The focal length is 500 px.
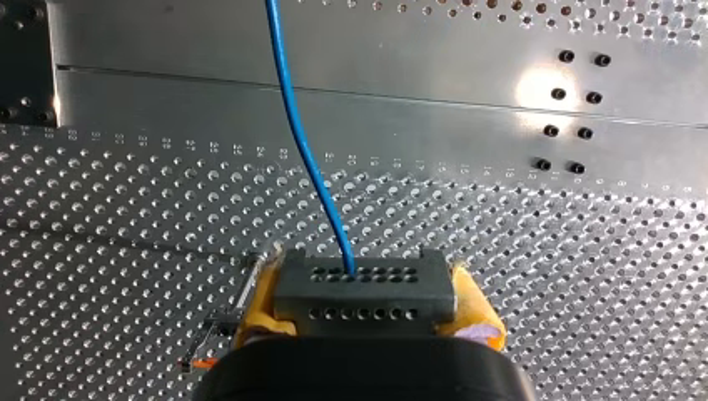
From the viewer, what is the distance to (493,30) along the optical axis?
1.336ft

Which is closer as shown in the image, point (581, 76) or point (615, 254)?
point (581, 76)

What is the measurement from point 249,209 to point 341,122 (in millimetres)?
115

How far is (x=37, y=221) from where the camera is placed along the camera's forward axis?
45.5 cm

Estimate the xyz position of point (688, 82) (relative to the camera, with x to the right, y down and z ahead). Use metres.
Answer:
(0.278, -0.110, 0.421)

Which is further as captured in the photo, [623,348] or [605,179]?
[623,348]

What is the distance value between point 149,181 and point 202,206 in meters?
0.050

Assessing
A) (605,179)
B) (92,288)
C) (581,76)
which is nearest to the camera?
(581,76)

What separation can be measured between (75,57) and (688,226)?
0.552 m

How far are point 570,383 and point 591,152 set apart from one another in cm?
23.7

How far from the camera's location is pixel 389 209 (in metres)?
0.456

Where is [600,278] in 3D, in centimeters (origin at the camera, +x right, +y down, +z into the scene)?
(23.0, 6.0, 47.6)

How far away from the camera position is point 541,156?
0.440 meters

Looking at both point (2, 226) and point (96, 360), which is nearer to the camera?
point (2, 226)

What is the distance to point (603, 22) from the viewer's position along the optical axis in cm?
40.6

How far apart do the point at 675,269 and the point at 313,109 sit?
1.207 feet

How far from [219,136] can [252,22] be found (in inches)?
3.83

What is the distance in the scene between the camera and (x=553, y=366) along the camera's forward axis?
0.506 metres

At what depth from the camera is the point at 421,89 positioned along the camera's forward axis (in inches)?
16.58

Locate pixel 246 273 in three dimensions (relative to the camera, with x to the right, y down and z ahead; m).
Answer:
(-0.103, 0.055, 0.470)

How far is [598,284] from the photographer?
1.570ft

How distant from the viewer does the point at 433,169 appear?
1.452 feet

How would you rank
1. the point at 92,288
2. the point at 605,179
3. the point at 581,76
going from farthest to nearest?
the point at 92,288 > the point at 605,179 > the point at 581,76
